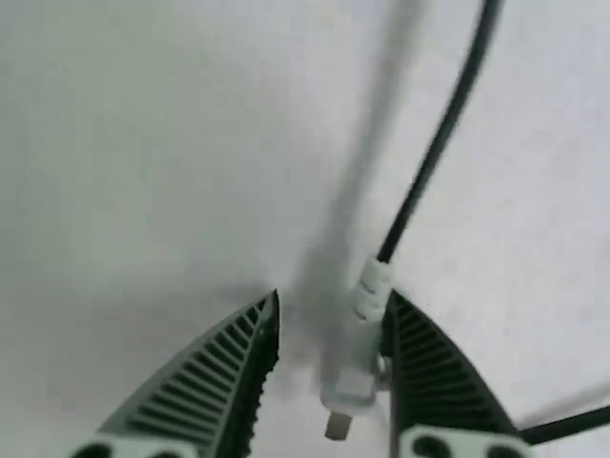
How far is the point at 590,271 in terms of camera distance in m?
0.12

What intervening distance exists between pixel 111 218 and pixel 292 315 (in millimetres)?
63

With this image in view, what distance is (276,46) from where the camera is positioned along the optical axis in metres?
0.11

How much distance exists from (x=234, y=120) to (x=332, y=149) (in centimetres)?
2.8

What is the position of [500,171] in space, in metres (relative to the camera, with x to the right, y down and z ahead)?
(0.051, -0.016, 0.113)

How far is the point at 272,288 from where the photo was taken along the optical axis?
0.446ft

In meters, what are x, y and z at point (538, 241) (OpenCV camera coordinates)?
(0.064, 0.003, 0.119)

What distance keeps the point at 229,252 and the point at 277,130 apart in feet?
0.13

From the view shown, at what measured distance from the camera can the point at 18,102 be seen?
0.12m

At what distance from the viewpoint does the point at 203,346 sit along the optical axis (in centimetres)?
10.2

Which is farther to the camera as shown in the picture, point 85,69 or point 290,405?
point 290,405

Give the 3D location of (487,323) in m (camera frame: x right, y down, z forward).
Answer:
(0.054, 0.027, 0.128)

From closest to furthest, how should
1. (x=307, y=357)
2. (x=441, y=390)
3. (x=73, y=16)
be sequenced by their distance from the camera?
(x=441, y=390)
(x=73, y=16)
(x=307, y=357)

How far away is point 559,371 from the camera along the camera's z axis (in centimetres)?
13.3

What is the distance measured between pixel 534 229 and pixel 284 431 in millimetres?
107

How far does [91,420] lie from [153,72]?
0.414 ft

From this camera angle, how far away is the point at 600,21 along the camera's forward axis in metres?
0.10

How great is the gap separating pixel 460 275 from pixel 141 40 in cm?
10.8

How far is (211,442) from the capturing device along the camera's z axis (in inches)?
3.09

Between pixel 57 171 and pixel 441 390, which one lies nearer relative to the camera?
pixel 441 390

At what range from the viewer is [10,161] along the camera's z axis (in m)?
0.13

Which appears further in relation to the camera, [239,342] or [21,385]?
[21,385]

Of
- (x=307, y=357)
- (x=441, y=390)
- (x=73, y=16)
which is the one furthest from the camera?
(x=307, y=357)
